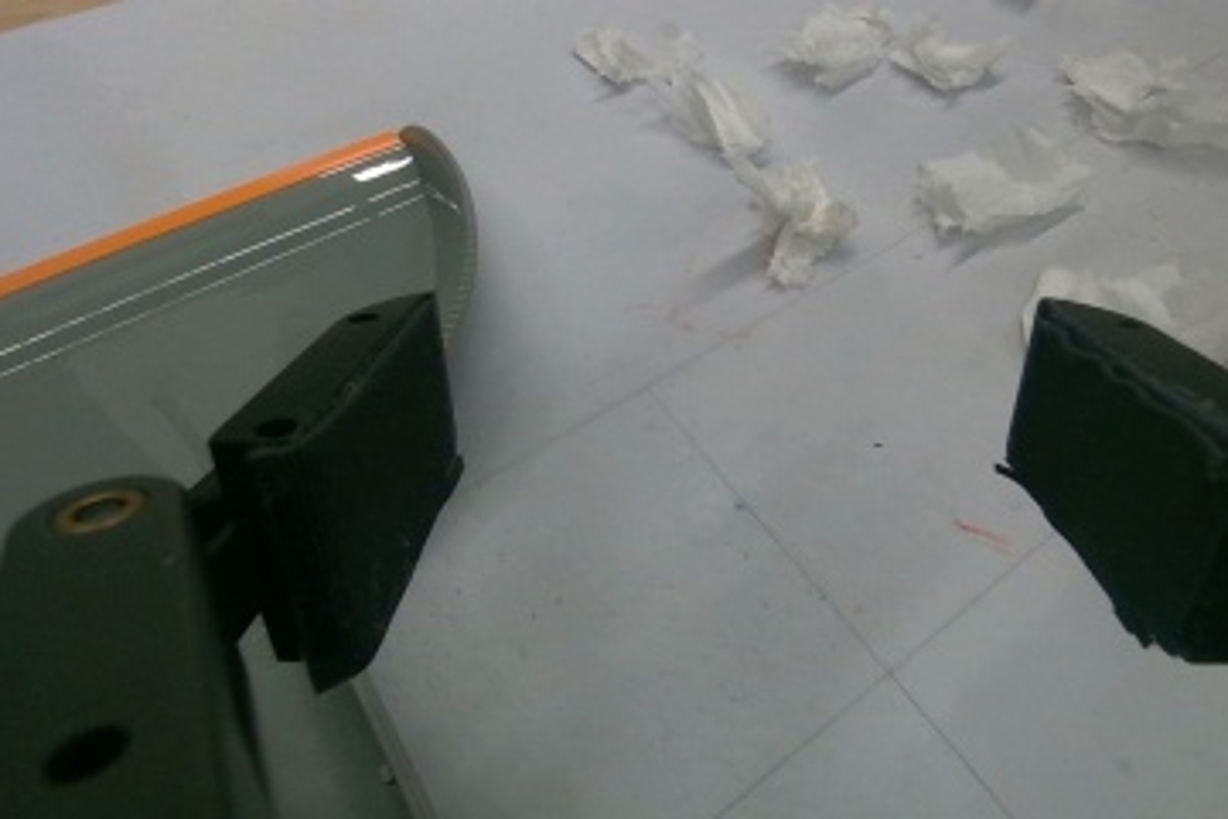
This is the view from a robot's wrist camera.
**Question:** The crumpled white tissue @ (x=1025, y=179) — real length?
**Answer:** I make the crumpled white tissue @ (x=1025, y=179) about 5 cm.

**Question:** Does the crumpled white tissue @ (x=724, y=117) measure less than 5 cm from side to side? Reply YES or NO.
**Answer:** YES

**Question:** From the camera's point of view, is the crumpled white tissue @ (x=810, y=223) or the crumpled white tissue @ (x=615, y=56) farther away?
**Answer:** The crumpled white tissue @ (x=615, y=56) is further away.

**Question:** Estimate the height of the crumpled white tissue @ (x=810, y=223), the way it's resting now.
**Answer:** It stands 2 cm high.

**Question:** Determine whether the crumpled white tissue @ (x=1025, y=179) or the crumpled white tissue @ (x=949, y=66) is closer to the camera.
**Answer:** The crumpled white tissue @ (x=1025, y=179) is closer.

